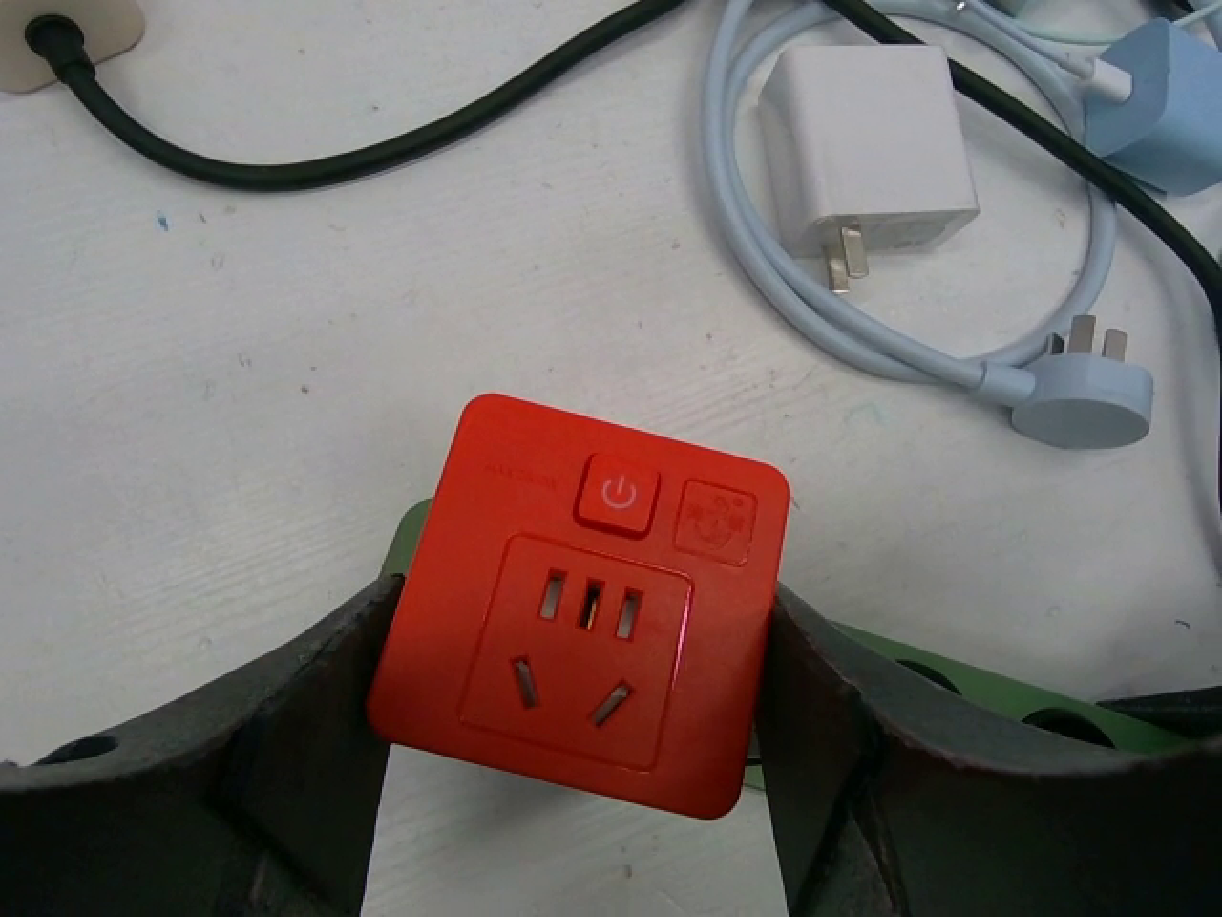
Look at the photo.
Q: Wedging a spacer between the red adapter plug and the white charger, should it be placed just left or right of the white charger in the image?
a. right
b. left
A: b. left
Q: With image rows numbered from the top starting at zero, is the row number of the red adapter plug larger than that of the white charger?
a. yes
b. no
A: a. yes
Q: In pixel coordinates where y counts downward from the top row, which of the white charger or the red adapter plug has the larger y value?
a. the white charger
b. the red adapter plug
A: b. the red adapter plug
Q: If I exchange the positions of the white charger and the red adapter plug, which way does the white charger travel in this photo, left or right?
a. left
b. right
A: a. left
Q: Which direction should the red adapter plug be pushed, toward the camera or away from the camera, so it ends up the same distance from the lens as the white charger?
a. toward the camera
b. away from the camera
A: b. away from the camera
